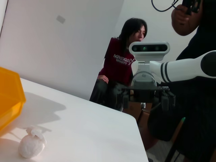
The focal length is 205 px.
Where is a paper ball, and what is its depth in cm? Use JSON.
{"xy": [32, 145], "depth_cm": 39.8}
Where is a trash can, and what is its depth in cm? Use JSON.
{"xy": [10, 98], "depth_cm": 49.9}
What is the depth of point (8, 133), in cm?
46.8
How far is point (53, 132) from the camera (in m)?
0.531
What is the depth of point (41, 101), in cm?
68.0
